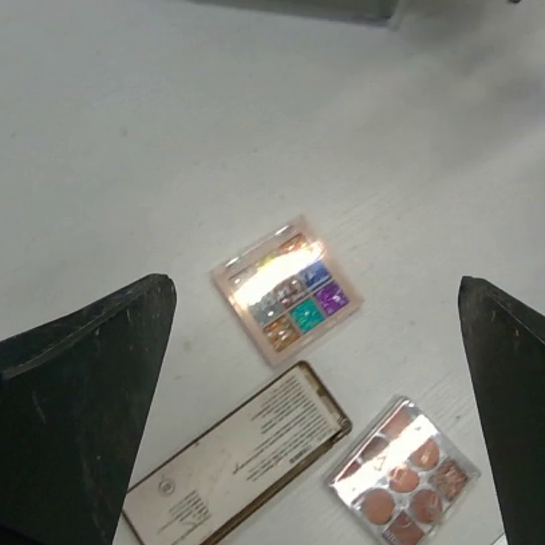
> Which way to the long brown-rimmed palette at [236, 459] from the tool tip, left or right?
left
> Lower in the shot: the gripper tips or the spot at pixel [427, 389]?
the spot at pixel [427, 389]
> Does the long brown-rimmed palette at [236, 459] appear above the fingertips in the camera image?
no
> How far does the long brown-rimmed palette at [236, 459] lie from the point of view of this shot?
297mm
